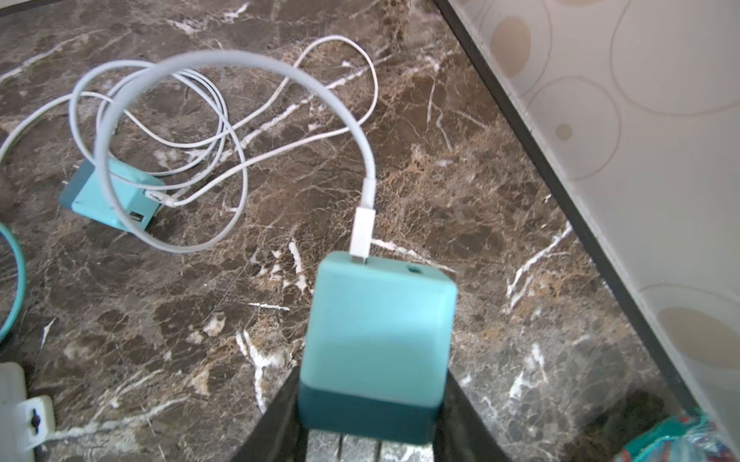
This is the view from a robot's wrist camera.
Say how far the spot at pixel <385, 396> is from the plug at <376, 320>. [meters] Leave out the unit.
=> 0.020
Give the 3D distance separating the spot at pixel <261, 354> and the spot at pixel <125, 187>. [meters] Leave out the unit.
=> 0.145
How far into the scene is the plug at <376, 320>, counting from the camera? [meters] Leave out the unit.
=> 0.070
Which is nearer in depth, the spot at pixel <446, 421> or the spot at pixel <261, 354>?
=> spot at pixel <446, 421>
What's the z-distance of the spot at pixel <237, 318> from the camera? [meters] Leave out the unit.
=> 0.191
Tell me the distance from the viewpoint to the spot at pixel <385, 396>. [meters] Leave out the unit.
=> 0.070
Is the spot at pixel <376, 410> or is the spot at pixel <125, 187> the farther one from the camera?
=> spot at pixel <125, 187>
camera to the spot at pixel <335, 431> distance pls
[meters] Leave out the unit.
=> 0.071
